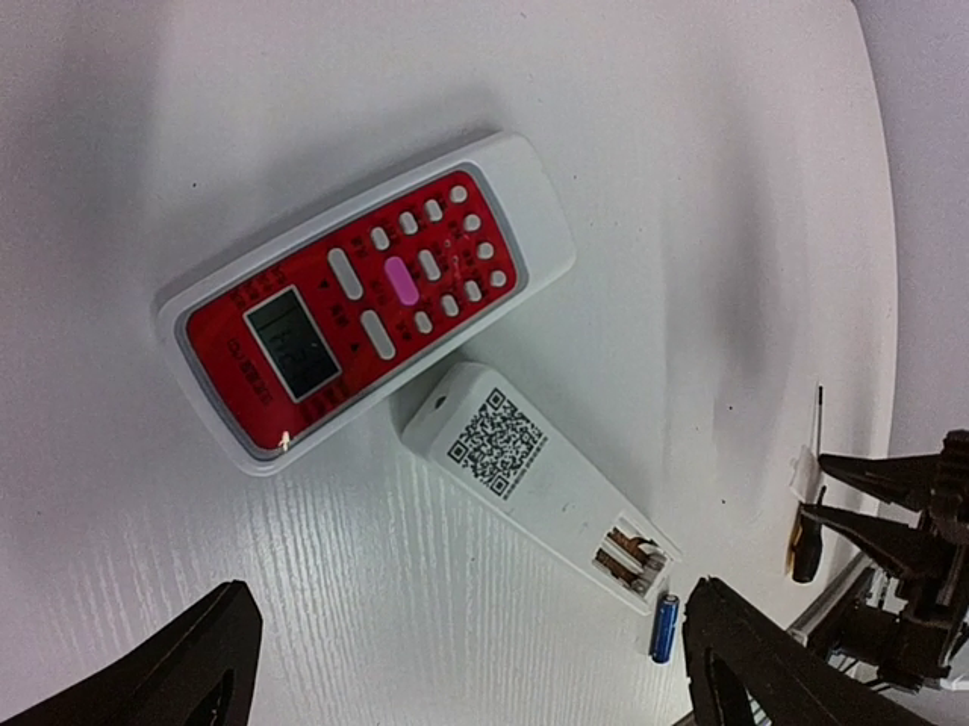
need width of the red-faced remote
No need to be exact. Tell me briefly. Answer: Width-wise, the red-faced remote comes in at 0.05 metres.
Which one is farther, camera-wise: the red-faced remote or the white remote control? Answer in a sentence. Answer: Between the red-faced remote and the white remote control, the more distant from the lens is the white remote control.
